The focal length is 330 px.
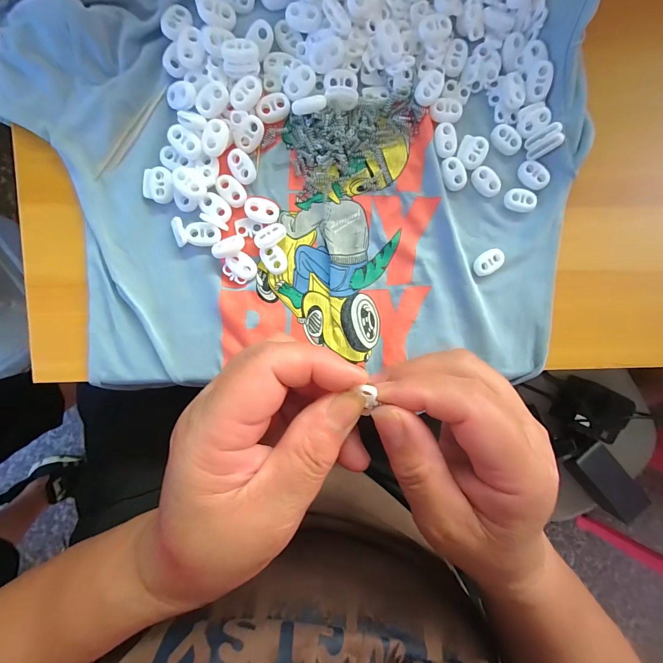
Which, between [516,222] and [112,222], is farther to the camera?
[516,222]

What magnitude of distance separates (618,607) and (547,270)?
128.0cm

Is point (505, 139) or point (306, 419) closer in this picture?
point (306, 419)

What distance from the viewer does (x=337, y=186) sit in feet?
0.735

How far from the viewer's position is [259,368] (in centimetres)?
11.6

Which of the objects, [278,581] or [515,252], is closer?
[278,581]

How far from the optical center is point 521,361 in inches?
9.52

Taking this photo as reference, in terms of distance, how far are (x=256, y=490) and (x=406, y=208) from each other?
7.75 inches

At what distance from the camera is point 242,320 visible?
0.220 meters

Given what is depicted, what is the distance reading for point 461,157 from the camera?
22.5 cm

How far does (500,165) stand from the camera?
22.9 centimetres

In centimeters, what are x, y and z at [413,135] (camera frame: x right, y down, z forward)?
(5.6, -13.5, 22.4)

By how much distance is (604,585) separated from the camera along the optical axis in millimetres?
907

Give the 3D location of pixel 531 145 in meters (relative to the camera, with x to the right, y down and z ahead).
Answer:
(0.138, -0.129, 0.225)

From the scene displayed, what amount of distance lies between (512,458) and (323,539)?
16.9 centimetres

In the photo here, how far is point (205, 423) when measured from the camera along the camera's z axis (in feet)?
0.378

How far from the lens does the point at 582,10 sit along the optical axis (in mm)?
200

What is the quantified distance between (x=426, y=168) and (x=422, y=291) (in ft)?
0.280

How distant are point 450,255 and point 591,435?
1.390 feet

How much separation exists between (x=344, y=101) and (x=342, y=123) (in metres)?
0.013

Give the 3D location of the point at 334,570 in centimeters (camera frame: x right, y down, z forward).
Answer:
(0.2, 15.9, 21.6)
